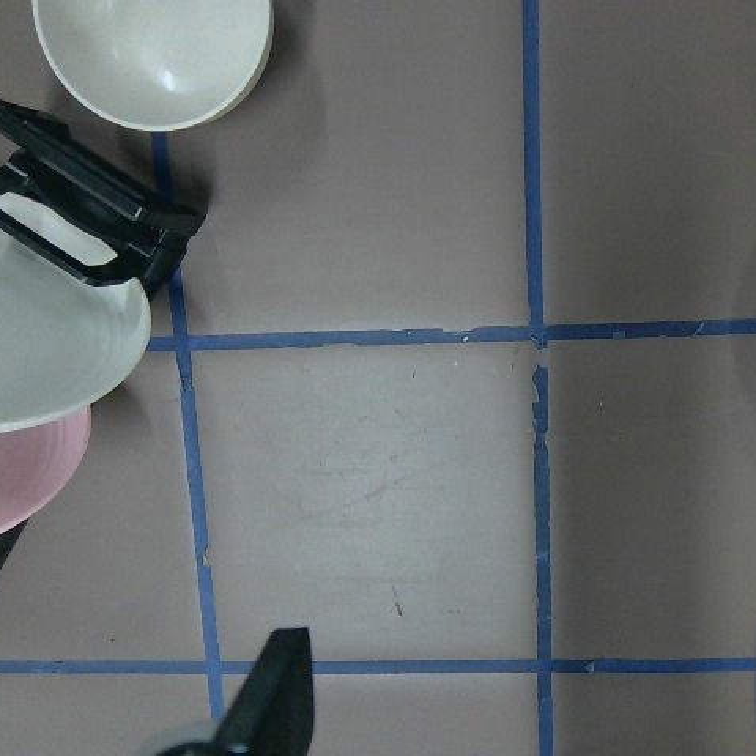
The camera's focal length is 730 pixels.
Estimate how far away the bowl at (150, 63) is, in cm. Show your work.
Physical span ≈ 12.3 cm
Edges: (51, 65), (263, 65)
Span in the image = 263 − 51 = 212 px
Distance = focal length × physical span / span in the image = 730 × 12.3 / 212 = 42.4 cm
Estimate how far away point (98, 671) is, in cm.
54.0
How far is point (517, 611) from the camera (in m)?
0.517
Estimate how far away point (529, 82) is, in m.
0.456
